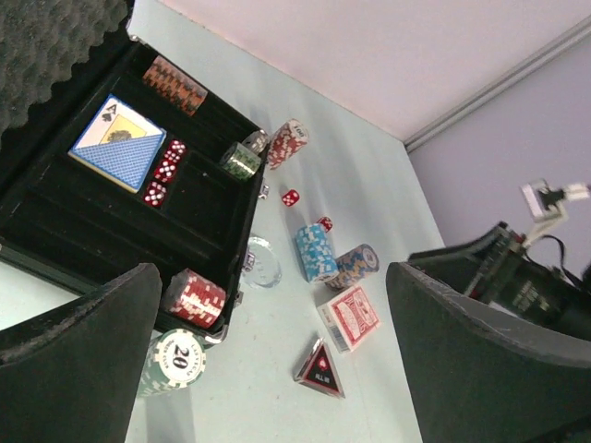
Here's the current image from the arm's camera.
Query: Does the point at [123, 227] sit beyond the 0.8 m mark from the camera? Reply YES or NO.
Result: NO
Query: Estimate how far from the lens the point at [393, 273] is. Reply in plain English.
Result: Maybe 0.140 m.
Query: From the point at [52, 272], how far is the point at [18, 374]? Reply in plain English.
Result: Close to 0.239 m.
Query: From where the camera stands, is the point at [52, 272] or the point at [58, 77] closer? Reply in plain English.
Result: The point at [52, 272] is closer to the camera.
